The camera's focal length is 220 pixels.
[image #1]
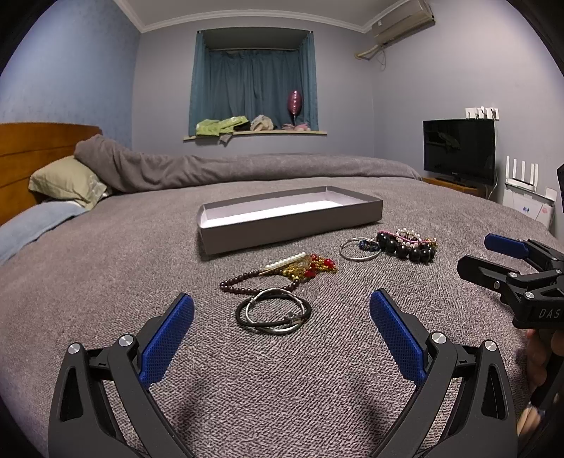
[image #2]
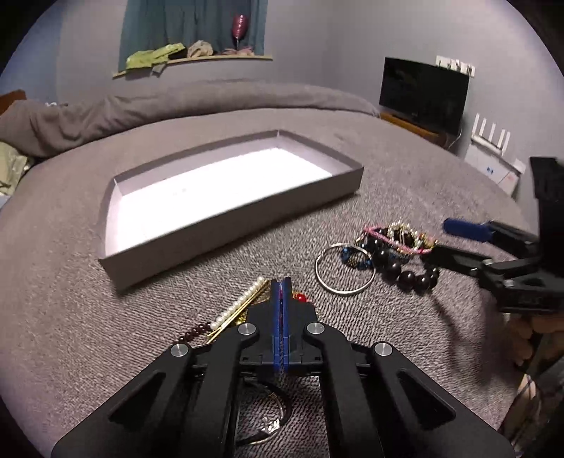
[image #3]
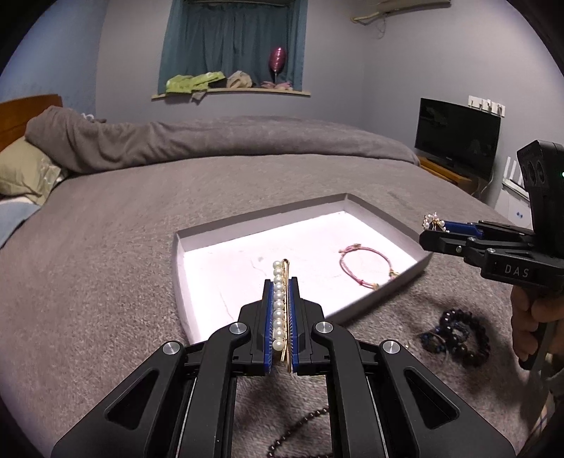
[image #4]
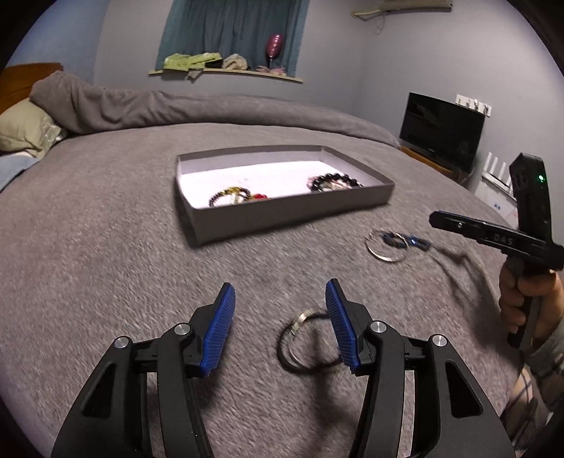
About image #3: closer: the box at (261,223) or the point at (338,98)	box at (261,223)
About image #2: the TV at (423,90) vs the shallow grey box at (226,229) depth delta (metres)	0.84
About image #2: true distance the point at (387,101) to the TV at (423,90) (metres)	0.35
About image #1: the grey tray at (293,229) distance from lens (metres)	0.29
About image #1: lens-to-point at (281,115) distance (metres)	2.69
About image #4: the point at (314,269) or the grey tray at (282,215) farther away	grey tray at (282,215)
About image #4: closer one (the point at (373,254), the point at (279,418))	point at (279,418)
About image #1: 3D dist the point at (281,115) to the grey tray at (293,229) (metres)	2.89
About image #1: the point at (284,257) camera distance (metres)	0.26
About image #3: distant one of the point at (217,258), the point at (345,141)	point at (345,141)
